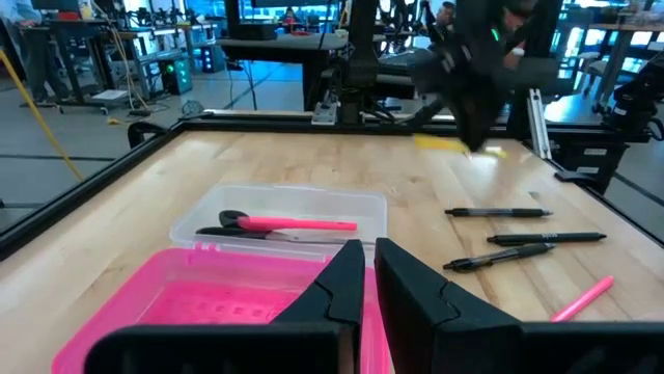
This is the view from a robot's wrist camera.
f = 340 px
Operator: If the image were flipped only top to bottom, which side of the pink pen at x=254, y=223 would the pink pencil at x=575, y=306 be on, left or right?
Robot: right
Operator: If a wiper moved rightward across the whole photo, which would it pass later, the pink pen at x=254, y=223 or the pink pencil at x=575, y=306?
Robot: the pink pencil
